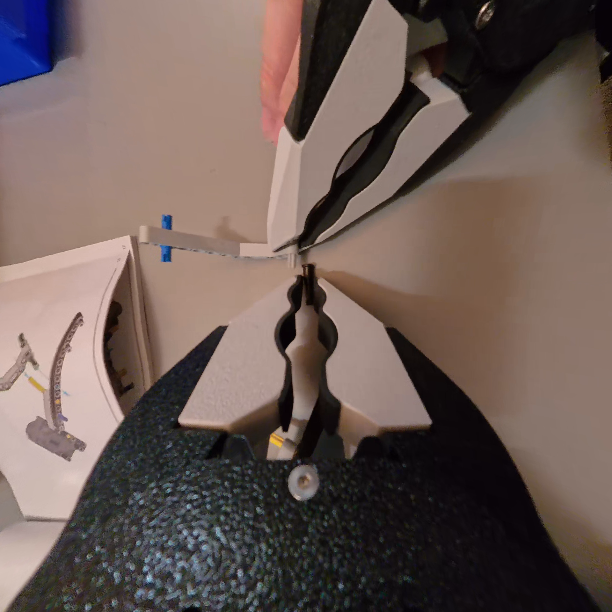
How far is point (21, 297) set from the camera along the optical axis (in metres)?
0.183

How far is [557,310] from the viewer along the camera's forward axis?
12.9cm

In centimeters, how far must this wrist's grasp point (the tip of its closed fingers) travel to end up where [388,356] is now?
8.0

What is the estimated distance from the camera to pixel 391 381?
0.076m

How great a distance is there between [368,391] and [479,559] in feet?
0.121

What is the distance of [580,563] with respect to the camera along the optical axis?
0.411ft

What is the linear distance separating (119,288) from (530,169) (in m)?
0.257

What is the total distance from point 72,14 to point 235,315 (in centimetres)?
25.9

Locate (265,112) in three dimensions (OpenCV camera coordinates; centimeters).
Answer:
(-1.9, -9.0, 11.9)

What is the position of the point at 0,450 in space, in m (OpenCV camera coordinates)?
(-0.211, 0.100, 0.177)

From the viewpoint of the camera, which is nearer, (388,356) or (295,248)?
(388,356)

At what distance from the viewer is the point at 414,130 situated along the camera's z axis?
102 millimetres

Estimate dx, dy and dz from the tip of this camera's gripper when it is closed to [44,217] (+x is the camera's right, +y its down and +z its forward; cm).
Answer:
(-20.1, -5.3, 4.5)

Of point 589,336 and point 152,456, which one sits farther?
point 589,336

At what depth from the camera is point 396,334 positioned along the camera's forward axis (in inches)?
3.67

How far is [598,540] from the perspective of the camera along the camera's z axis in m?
0.124

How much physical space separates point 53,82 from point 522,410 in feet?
1.255

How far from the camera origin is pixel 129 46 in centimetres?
18.2

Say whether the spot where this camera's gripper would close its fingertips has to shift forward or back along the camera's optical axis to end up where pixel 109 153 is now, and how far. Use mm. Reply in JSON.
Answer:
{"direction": "forward", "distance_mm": 33}

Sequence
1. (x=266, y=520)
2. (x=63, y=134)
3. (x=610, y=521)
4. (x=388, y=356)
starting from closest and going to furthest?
(x=266, y=520), (x=388, y=356), (x=610, y=521), (x=63, y=134)

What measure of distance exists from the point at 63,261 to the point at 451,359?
0.270 metres

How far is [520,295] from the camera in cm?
13.2

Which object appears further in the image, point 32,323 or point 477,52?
point 32,323

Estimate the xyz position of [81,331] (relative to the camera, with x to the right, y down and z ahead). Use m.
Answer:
(-0.134, 0.015, 0.153)

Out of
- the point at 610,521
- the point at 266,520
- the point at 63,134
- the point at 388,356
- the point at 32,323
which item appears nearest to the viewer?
the point at 266,520

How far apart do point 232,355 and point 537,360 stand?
0.490ft

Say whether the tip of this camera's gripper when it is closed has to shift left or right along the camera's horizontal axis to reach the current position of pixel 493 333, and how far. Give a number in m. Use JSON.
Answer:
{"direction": "right", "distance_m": 0.098}
